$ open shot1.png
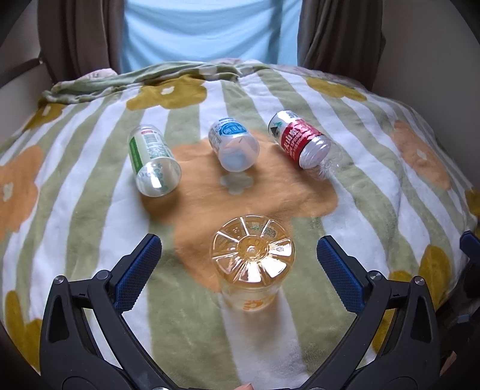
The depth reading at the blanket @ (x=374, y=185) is 11.1 inches.
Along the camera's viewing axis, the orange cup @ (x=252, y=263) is 4.4 inches out.
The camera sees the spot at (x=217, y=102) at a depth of 18.1 inches.
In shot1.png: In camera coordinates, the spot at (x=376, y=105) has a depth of 20.0 inches.
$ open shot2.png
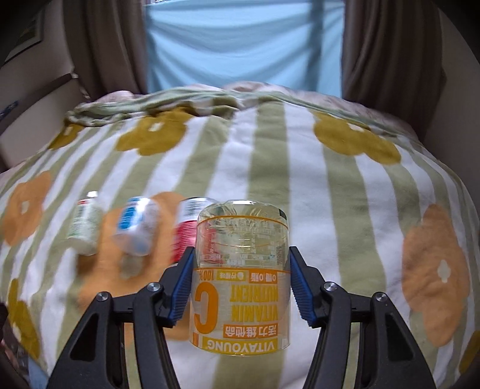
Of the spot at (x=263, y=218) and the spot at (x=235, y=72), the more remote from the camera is the spot at (x=235, y=72).
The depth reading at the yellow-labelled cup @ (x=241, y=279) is 3.3 inches.
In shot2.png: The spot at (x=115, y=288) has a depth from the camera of 7.8 inches.
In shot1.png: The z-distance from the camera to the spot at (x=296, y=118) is 11.5 inches.
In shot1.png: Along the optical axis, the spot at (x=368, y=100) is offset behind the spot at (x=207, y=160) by 9.4 inches.
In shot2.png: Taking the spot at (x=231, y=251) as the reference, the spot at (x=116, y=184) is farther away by 9.7 inches.
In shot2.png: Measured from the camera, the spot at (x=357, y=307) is 2.5 inches away.
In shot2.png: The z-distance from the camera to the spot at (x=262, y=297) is 3.2 inches.
